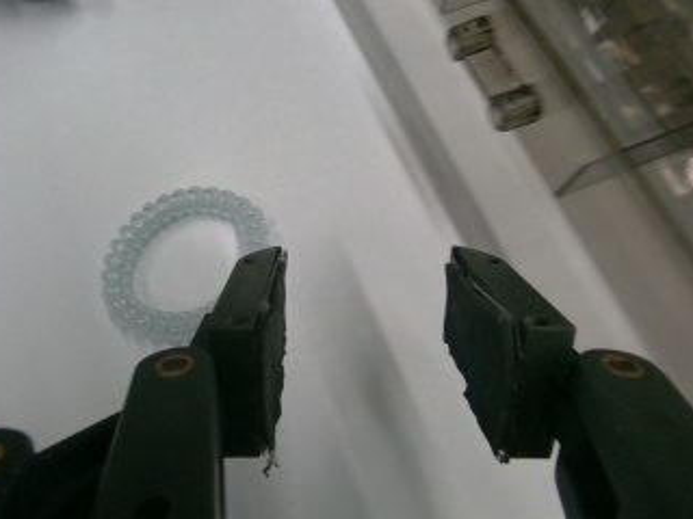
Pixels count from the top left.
What's the depth to point (271, 182)?
A: 0.037 m
B: 0.061 m
C: 0.164 m
D: 0.100 m
C

What's the camera's distance to point (83, 176)?
A: 0.079 m
B: 0.323 m
C: 0.159 m
C

Depth of point (380, 353) from the viewer?
A: 0.094 m
B: 0.060 m
C: 0.147 m
D: 0.038 m
C

Is point (291, 200) in front of point (432, 466), as seen from the camera?
A: No
B: Yes
A

What is the distance between the camera and point (16, 219)?
A: 0.228 m
B: 0.511 m
C: 0.152 m
D: 0.341 m
C

